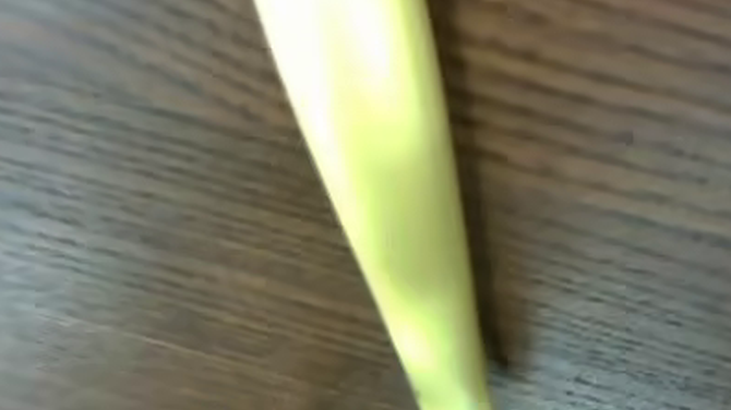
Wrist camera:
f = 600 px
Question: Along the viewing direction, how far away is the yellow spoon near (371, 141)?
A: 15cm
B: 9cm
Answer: B

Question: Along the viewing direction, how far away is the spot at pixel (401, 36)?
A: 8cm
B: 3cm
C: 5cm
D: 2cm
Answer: A

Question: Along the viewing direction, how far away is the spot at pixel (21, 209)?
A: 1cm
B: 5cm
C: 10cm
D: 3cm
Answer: C

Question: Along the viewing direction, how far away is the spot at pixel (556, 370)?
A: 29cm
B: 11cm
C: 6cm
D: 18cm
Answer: B

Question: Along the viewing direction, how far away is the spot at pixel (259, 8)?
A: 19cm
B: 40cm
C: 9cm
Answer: C

